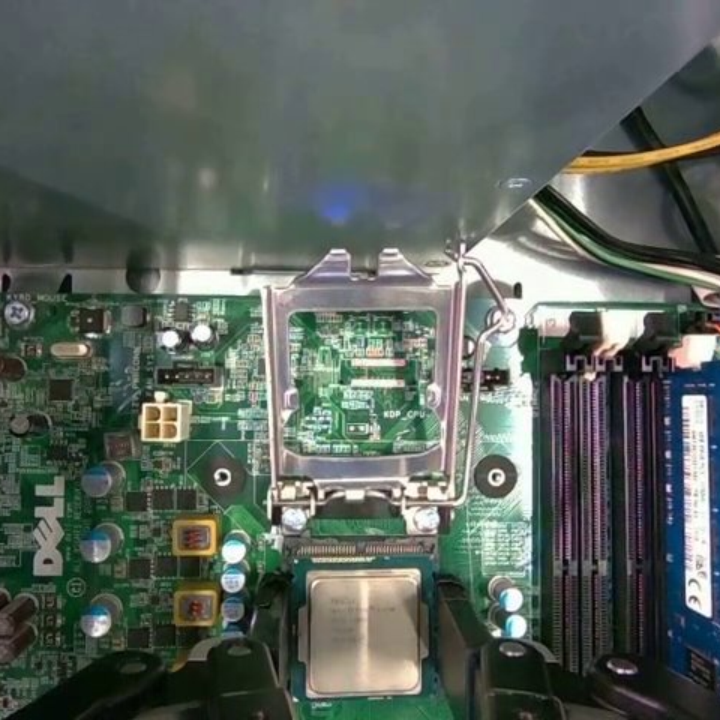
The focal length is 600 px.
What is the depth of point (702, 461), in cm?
14.5
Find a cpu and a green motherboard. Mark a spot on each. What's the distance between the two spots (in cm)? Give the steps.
Cpu: pixel (365, 632), depth: about 15.1 cm
Green motherboard: pixel (78, 497), depth: about 15.9 cm
Offset across the image: about 8.3 cm
Depth offset = 15.9 - 15.1 = 0.8 cm
Straight-line distance = sqrt(offset across the image^2 + depth offset^2) = sqrt(8.3^2 + 0.8^2) = 8.3 cm
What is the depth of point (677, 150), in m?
0.128
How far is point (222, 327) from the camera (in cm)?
16.3
